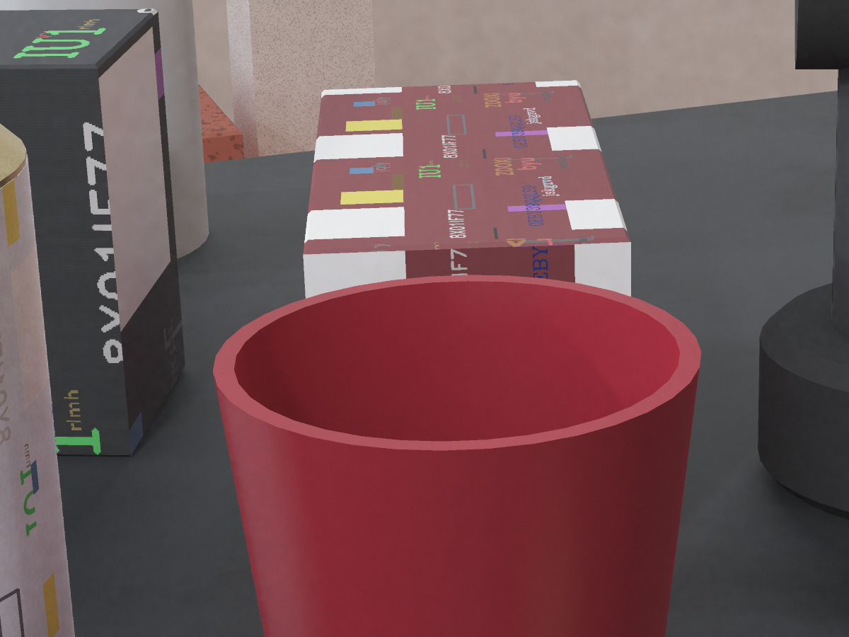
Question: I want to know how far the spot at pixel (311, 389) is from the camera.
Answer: 34.9 centimeters

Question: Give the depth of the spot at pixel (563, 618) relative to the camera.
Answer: 30.7 centimeters

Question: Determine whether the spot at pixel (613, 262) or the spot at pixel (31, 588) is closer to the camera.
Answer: the spot at pixel (31, 588)

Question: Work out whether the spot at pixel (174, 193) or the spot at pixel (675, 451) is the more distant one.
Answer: the spot at pixel (174, 193)

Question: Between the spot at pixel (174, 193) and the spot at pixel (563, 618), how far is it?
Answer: 37.5 centimeters

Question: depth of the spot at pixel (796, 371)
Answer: 48.1 centimeters

